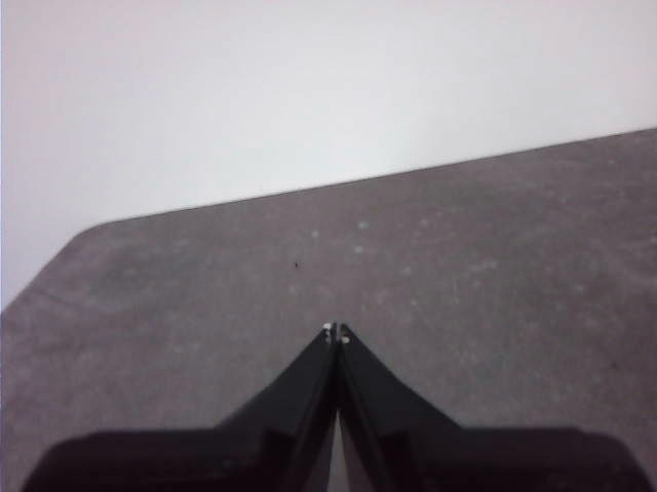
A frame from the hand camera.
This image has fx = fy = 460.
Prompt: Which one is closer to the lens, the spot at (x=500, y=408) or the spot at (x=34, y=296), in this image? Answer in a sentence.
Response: Comparing the spot at (x=500, y=408) with the spot at (x=34, y=296), the nearer to the camera is the spot at (x=500, y=408).

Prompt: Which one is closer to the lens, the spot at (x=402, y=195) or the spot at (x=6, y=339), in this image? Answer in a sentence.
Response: Comparing the spot at (x=402, y=195) with the spot at (x=6, y=339), the nearer to the camera is the spot at (x=6, y=339).

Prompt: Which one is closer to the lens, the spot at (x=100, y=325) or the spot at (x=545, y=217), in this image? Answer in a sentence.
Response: Comparing the spot at (x=100, y=325) with the spot at (x=545, y=217), the nearer to the camera is the spot at (x=100, y=325).

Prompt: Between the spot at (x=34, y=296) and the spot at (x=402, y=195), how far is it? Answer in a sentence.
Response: The Euclidean distance from the spot at (x=402, y=195) to the spot at (x=34, y=296) measures 0.509 metres.

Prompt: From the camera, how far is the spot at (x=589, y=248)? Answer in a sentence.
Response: The spot at (x=589, y=248) has a depth from the camera of 0.491 metres.

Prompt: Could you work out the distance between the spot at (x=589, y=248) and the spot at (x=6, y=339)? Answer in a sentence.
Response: The distance from the spot at (x=589, y=248) to the spot at (x=6, y=339) is 0.618 metres.

